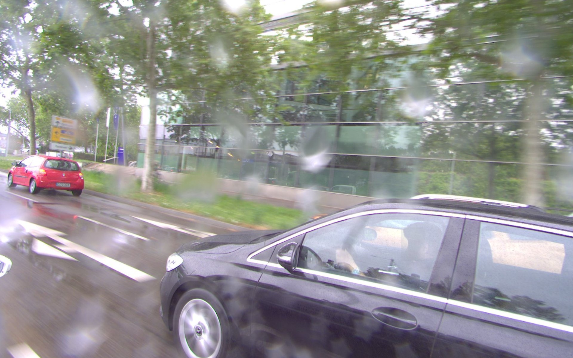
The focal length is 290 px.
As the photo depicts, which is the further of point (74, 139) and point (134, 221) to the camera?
point (74, 139)

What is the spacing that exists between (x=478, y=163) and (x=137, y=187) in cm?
1794

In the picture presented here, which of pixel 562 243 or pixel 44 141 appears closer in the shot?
pixel 562 243

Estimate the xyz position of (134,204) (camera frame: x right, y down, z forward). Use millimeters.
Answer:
(-6197, 697, 11923)

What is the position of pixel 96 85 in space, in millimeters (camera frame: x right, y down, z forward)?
(-11530, -5880, 17764)

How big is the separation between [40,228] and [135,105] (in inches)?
391

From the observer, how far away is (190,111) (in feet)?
63.0

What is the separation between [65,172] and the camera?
11.4 metres

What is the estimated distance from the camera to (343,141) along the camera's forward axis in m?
24.2

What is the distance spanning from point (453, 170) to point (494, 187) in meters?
1.99

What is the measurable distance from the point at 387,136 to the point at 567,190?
17.2 metres

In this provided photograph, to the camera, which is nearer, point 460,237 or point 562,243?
point 562,243

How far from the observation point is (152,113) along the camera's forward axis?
14382 millimetres

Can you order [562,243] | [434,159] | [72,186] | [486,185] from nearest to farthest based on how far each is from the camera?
[562,243], [72,186], [486,185], [434,159]

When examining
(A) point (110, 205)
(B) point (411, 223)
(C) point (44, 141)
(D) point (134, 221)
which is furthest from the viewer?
(C) point (44, 141)

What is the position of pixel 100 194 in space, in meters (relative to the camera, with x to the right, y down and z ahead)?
(-8.50, 0.33, 13.37)

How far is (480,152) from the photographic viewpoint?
49.4 ft

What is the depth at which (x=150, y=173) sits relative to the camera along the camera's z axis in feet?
48.4

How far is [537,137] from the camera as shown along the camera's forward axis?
680 cm

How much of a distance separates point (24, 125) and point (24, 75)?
525 cm

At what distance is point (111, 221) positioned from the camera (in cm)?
783

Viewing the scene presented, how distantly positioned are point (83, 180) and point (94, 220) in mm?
5537

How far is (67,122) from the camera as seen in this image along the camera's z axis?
20.6m
